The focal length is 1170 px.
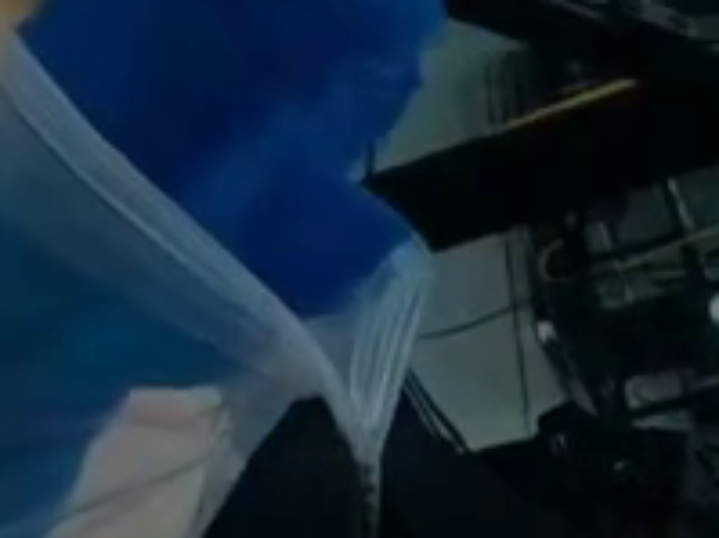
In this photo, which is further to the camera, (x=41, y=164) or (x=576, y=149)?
(x=576, y=149)

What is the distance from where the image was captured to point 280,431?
3.81 inches

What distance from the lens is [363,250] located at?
140 millimetres

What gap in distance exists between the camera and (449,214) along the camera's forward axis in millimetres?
528

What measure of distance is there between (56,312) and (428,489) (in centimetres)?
6.9

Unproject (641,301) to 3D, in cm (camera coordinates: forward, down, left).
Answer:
(539.3, 14.6, -124.8)

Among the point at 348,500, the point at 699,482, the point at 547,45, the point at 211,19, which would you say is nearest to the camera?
the point at 348,500

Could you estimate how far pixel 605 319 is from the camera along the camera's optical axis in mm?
5339

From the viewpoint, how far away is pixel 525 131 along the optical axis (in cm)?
50.6

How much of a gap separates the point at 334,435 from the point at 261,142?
4.8 centimetres

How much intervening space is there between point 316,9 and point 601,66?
36.6 centimetres

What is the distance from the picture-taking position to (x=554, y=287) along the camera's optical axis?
550.3cm

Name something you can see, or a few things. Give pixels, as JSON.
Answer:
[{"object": "clear bag", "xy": [66, 402]}]

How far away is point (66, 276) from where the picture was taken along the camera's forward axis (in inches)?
5.40

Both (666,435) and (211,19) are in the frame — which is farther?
(666,435)

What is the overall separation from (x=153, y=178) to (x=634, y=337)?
17.505ft

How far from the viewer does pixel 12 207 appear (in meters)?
0.14

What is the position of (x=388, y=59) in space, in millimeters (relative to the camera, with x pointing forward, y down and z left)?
(136, -24, -3)
